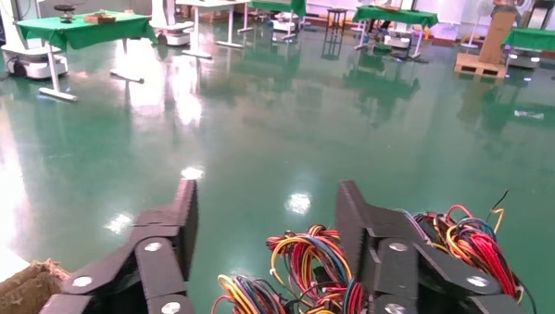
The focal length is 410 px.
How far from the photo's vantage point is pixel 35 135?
296.1cm

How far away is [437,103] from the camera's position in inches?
174.10

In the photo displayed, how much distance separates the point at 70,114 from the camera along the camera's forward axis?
3357 mm

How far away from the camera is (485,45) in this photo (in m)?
5.946

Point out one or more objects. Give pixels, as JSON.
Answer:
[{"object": "wires", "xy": [309, 300]}]

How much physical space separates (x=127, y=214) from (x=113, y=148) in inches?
34.24

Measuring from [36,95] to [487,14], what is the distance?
653.6 cm

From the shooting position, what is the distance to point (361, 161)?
3.053 meters

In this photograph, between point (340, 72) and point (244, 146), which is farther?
point (340, 72)

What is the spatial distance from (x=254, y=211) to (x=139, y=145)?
114.5cm

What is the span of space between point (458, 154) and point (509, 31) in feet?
11.080

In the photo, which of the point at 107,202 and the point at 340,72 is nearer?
the point at 107,202

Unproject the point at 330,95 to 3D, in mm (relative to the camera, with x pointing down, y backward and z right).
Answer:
(-632, -4340, 538)

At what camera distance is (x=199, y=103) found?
3.859 metres

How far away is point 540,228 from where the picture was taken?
2550 millimetres

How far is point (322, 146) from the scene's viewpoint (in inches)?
126.09

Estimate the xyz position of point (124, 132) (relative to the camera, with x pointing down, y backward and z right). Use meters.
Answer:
(-0.190, -3.112, -1.208)
